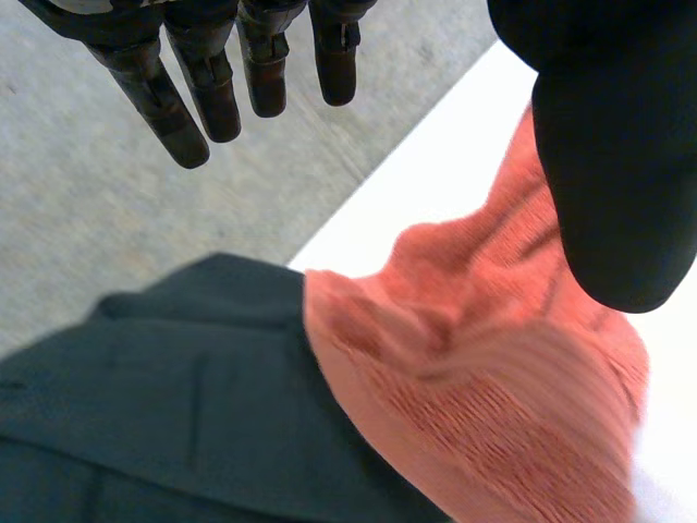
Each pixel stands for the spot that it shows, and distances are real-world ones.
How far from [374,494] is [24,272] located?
1.854 feet

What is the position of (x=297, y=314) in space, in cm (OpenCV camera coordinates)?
(-3.3, 3.1, 27.1)

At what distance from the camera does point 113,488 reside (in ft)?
0.65

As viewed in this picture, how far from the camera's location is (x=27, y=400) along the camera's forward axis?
22.6 cm

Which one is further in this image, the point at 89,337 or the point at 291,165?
the point at 291,165

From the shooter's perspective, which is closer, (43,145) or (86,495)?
(86,495)

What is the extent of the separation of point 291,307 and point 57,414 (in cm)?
13.7

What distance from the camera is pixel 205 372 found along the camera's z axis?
0.766 feet

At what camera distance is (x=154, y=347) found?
0.797 feet

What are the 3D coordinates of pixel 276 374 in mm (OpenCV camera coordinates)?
(-40, 60, 234)

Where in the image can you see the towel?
(491, 380)

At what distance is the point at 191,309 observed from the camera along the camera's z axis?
0.904ft

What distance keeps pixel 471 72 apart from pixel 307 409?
0.65m

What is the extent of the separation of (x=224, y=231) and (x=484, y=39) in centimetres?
52.1

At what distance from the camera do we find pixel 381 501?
197mm

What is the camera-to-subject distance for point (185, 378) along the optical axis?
0.23 m

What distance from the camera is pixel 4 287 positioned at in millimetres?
545

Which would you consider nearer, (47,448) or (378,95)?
(47,448)
